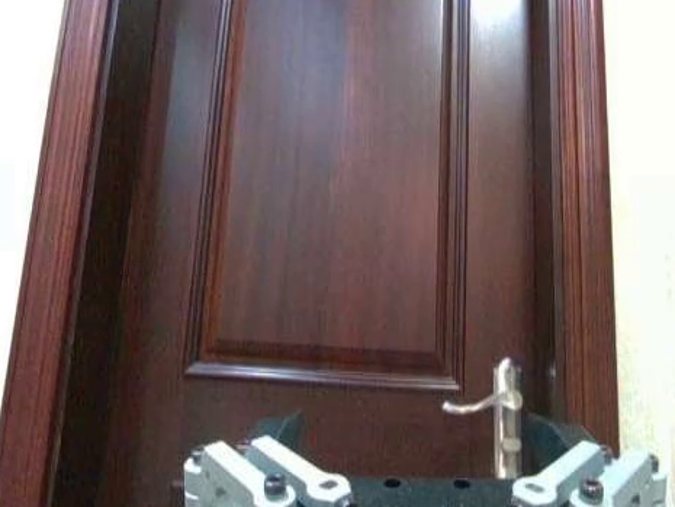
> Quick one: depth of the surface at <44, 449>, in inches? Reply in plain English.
The surface at <44, 449> appears at a camera distance of 25.0 inches.
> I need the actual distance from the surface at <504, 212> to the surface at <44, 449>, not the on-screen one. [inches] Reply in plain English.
The straight-line distance between the surface at <504, 212> and the surface at <44, 449> is 26.7 inches.
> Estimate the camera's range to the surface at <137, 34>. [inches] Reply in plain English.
In camera coordinates, the surface at <137, 34> has a depth of 31.9 inches.
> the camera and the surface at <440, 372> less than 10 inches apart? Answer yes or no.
No
